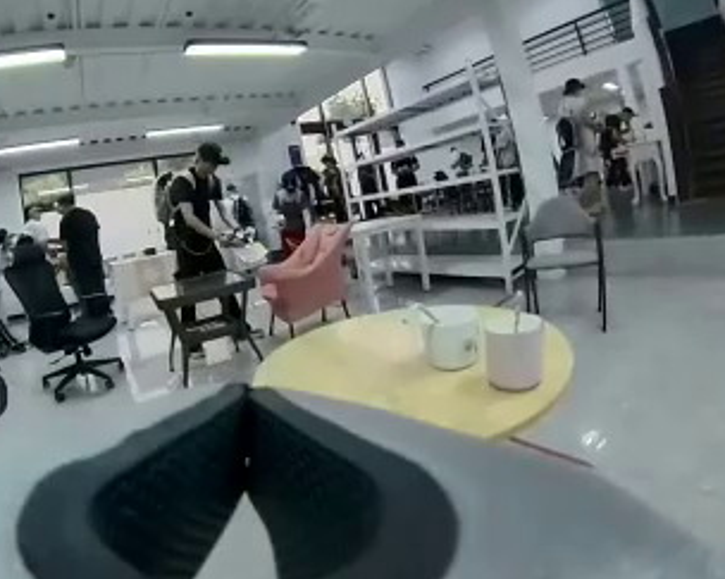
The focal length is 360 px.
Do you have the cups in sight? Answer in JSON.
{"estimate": true}
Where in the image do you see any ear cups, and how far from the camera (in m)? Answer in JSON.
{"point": null, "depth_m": null}
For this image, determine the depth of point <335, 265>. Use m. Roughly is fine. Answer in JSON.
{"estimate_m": 2.8}
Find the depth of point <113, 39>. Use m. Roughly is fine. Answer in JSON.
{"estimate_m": 2.1}
